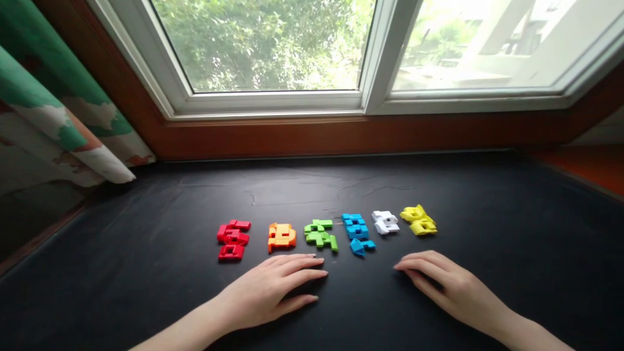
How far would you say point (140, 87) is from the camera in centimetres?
43.0

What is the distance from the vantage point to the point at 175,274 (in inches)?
10.33

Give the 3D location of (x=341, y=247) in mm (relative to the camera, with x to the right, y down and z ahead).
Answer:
(52, 167, 318)

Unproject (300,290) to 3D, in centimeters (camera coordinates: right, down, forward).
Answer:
(-1.6, 20.9, 23.9)

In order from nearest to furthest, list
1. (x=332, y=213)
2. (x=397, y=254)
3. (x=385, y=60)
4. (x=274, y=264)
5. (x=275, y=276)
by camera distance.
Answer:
(x=275, y=276) → (x=274, y=264) → (x=397, y=254) → (x=332, y=213) → (x=385, y=60)

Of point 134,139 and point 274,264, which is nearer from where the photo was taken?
point 274,264

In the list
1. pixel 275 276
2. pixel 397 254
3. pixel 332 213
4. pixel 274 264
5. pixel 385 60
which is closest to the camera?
pixel 275 276

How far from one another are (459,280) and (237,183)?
0.466m

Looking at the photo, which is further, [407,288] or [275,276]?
[407,288]

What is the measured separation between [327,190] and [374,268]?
0.763 feet

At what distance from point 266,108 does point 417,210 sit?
0.515 metres

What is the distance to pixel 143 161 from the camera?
20.26 inches

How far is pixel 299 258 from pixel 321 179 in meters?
0.276

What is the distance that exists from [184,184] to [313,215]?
35.0 centimetres

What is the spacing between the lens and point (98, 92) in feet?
1.259

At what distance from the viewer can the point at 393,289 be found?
0.256 meters

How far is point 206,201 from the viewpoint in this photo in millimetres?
410

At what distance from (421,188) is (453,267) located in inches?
10.43

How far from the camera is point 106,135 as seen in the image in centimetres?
43.6

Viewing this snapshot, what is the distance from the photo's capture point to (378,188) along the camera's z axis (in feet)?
1.515

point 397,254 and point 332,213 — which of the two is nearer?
point 397,254

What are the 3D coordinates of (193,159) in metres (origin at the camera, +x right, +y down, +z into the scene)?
(-0.373, -0.064, 0.586)

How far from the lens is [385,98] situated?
1.675 feet
